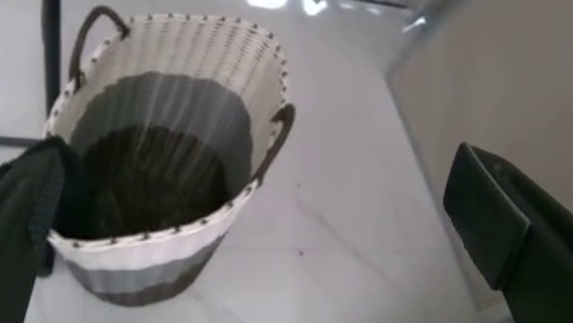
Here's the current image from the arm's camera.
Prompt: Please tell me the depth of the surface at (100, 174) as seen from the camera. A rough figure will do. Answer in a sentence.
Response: Relative to the camera, the surface at (100, 174) sits at a depth of 41 inches.

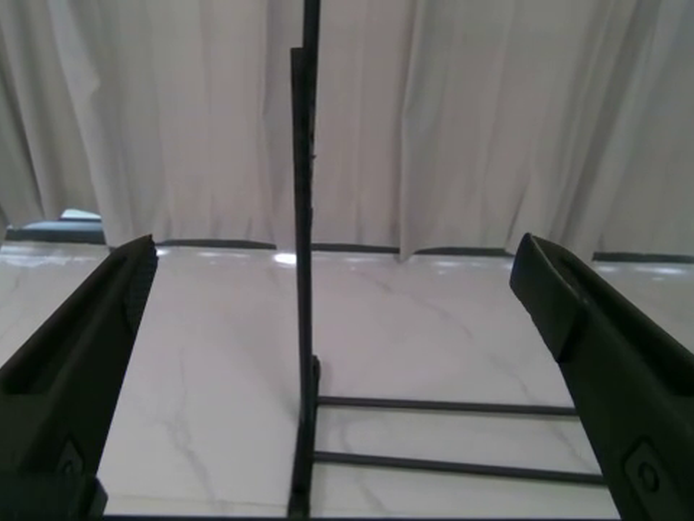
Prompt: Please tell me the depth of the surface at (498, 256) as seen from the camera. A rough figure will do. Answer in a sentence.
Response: Relative to the camera, the surface at (498, 256) sits at a depth of 64 inches.

